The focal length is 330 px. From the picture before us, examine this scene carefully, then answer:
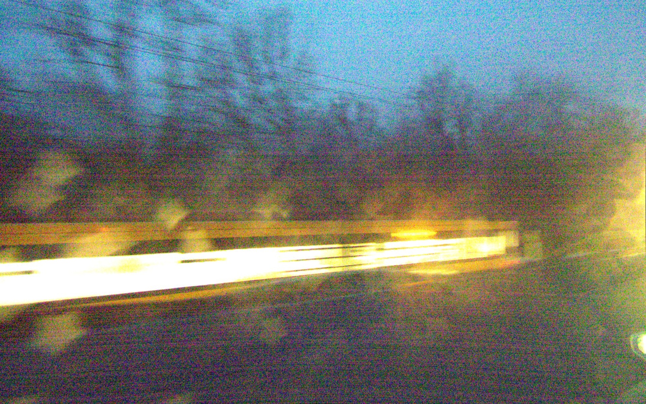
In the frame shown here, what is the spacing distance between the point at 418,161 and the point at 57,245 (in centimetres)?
3130

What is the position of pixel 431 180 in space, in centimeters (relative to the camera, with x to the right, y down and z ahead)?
(1028, -226, 3213)

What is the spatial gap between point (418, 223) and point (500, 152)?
105 ft

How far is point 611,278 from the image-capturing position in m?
6.95

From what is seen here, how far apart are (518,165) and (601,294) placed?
115ft

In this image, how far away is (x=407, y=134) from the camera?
107 ft

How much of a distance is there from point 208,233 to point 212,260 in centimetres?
83

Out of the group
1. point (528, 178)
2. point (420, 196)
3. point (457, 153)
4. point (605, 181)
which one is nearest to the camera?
point (605, 181)

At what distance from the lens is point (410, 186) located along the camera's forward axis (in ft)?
107

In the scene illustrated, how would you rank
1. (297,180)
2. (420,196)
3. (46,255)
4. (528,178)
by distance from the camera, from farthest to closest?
(528,178) → (420,196) → (297,180) → (46,255)

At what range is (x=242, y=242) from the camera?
11.3 metres

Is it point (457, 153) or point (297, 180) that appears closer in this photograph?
point (297, 180)

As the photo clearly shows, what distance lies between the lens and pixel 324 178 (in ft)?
103

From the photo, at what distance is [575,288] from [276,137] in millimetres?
30540

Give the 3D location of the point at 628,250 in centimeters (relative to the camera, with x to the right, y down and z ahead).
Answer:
(1108, 162, 1212)

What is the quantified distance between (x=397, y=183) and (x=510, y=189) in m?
16.9

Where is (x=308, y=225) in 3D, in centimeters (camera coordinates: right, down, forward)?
(-64, 76, 1253)

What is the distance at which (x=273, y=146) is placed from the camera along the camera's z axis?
107ft

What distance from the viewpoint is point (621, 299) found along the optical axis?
17.8 feet

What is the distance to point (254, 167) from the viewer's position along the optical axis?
1140 inches

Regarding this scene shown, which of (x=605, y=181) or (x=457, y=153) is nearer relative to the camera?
(x=605, y=181)

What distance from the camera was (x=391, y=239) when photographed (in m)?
14.6

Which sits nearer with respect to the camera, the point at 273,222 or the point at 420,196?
the point at 273,222
